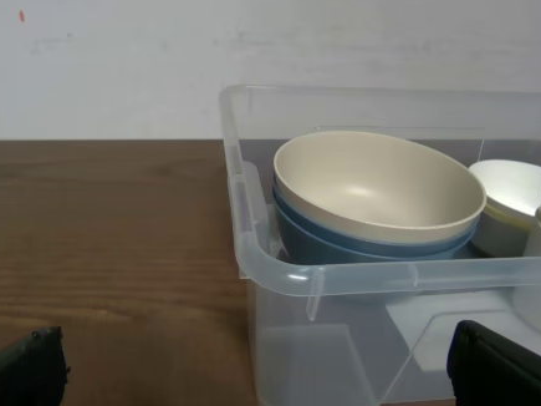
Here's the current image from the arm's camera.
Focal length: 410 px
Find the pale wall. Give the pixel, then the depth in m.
x=97, y=52, 0.519 meters

